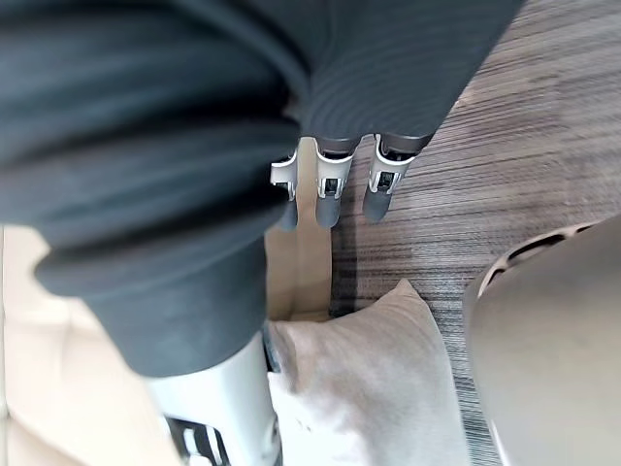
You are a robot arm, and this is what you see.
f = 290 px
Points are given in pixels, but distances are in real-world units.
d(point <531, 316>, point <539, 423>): 3.0 cm
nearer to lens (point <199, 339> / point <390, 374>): point <199, 339>
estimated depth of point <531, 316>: 9.0 cm
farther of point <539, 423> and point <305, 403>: point <305, 403>
